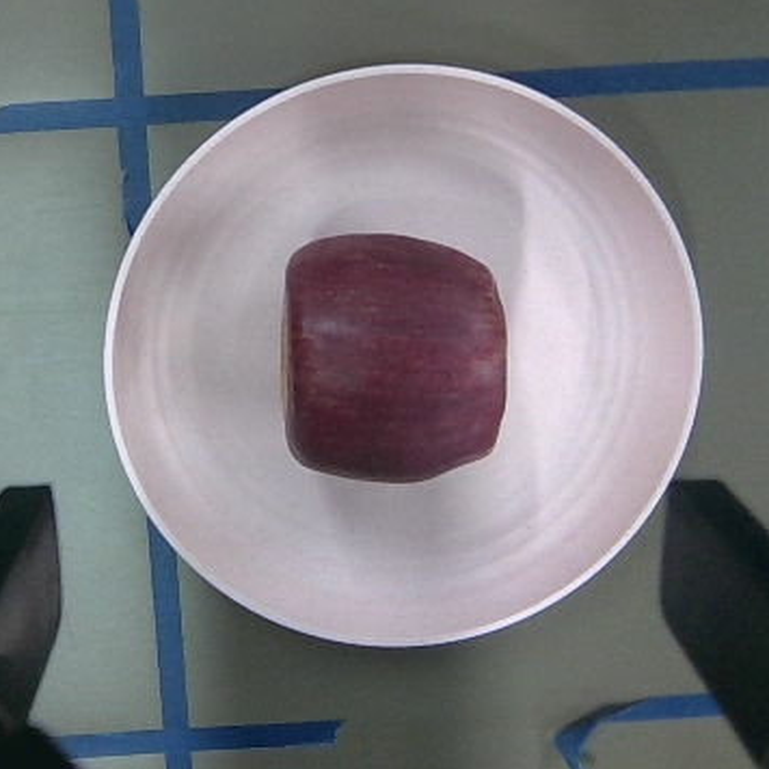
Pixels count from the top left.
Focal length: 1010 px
Compared with the apple, is the plate seen at column 463, row 160 the object that calls for a narrower grip from the robot hand? no
Suppose the right arm holds the apple and the left arm holds the plate seen at column 463, row 160, each across its width. Which arm has its fingers closer together, left arm or right arm? right arm
